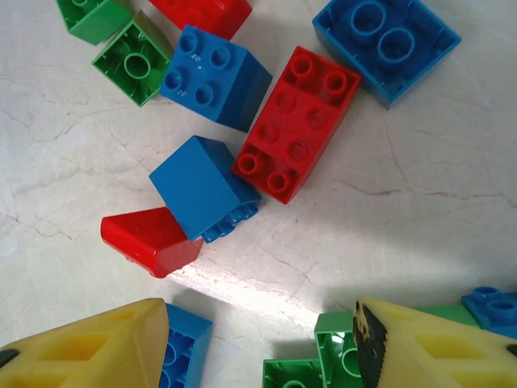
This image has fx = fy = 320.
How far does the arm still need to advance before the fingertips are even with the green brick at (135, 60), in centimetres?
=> 11.1 centimetres
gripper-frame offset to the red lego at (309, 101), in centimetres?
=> right 2.2 centimetres; up 4.8 centimetres; forward 7.4 centimetres
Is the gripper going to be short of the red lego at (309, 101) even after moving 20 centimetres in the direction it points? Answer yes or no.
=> no
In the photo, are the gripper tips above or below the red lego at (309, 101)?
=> below
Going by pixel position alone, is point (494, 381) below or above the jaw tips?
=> below
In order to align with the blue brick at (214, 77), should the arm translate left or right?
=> left
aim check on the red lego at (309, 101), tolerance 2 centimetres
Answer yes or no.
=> no
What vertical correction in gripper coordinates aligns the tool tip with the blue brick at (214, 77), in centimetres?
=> up 5.8 centimetres
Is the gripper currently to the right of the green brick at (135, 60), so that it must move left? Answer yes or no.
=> yes
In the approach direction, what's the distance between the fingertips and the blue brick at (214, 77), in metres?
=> 0.070 metres
